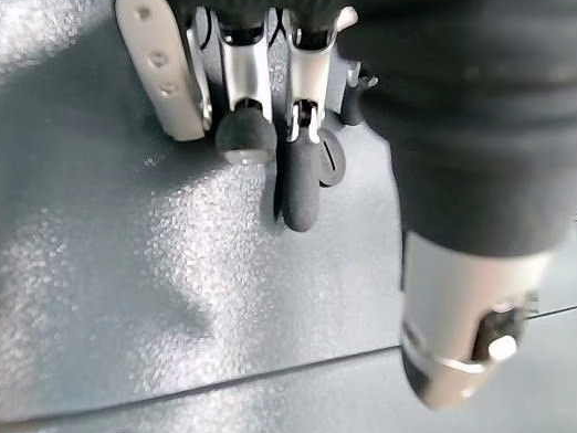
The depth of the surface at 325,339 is 0.140 metres.
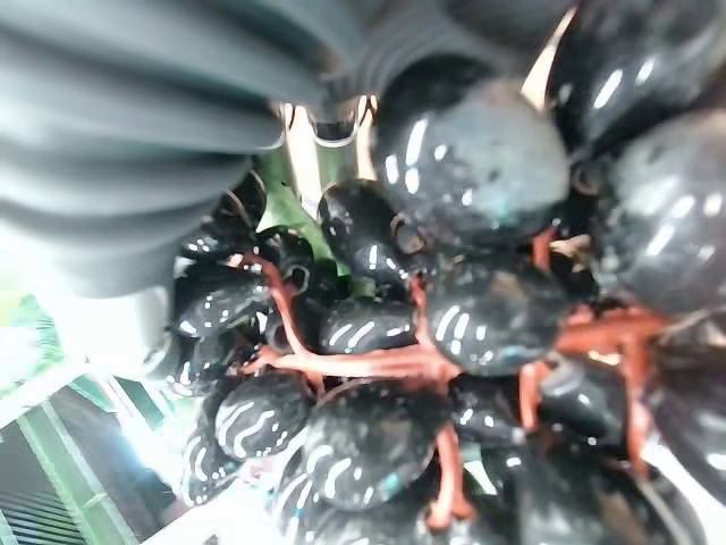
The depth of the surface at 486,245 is 0.053 metres.
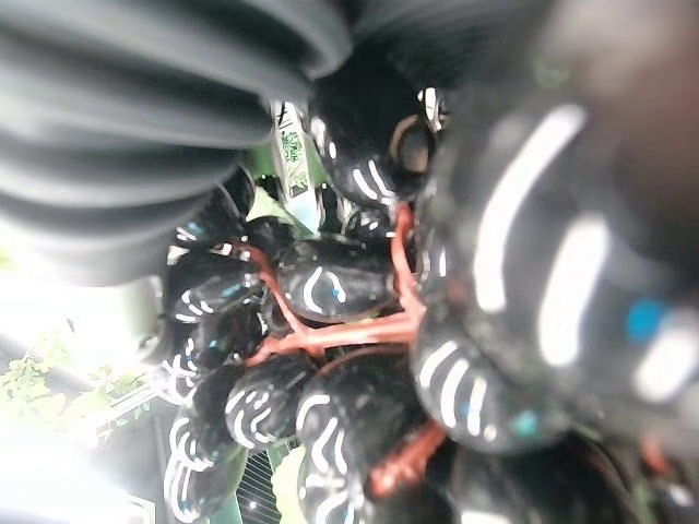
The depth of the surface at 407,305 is 0.073 metres.
